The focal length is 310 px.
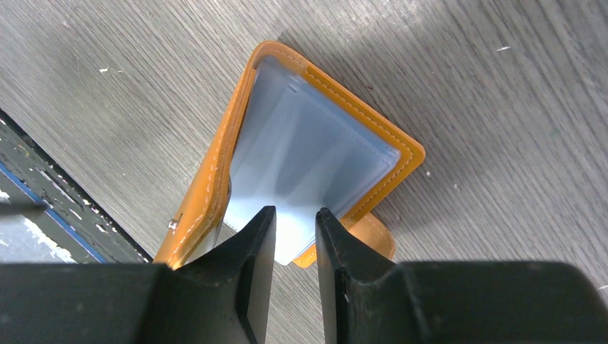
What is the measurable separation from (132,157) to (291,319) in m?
0.156

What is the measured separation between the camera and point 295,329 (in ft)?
0.753

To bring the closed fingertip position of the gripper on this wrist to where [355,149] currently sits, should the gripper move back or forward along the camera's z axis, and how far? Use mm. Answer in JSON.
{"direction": "back", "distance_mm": 23}

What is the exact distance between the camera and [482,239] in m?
0.133

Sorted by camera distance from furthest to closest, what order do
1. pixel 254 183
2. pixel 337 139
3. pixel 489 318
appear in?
pixel 254 183 > pixel 337 139 > pixel 489 318

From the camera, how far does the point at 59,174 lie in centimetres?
24.1

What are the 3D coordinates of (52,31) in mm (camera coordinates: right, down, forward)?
(-132, -77, 164)

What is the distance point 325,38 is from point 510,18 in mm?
59

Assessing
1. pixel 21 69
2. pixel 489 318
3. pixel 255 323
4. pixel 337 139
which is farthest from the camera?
pixel 21 69

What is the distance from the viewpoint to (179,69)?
0.480ft

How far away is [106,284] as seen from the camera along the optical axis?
0.107 feet

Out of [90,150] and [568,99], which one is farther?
[90,150]

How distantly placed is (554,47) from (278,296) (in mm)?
195

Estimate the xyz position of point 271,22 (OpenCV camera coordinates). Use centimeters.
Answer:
(-1.1, -5.9, 11.9)

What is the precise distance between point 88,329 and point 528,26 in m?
0.123

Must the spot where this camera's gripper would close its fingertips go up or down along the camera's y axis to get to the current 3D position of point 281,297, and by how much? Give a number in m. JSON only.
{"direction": "down", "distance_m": 0.067}

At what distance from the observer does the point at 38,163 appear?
243 millimetres

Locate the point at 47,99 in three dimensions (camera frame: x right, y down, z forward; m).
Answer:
(-0.162, -0.049, 0.197)

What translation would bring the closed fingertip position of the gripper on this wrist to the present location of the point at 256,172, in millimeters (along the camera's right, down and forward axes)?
(-18, -20, 0)

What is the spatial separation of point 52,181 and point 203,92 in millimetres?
194

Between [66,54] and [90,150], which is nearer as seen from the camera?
[66,54]

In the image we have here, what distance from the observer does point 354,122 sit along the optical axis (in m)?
0.122

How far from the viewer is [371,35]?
10.8 centimetres

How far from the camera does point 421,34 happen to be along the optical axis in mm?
102

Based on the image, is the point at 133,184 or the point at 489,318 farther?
the point at 133,184

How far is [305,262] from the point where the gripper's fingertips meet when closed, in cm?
4.1

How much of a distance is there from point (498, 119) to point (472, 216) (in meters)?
0.043
